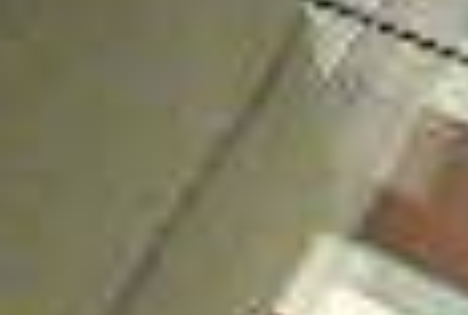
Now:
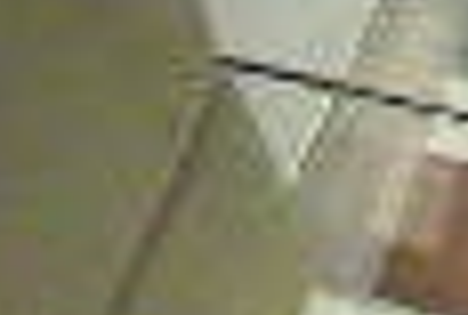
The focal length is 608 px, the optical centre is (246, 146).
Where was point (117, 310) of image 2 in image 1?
[167, 220]
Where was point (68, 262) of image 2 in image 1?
[141, 169]
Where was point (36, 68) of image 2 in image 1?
out of view
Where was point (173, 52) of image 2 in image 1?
out of view
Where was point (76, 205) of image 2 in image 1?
[160, 116]
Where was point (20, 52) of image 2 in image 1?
out of view
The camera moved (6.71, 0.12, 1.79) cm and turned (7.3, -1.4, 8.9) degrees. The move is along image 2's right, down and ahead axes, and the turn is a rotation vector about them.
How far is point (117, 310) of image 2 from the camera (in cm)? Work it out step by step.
In image 1: (167, 220)
Lens distortion: too large to triangulate
Estimated depth ≈ 48.1 cm
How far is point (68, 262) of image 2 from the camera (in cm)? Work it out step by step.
In image 1: (141, 169)
Lens distortion: too large to triangulate
Estimated depth ≈ 41.1 cm
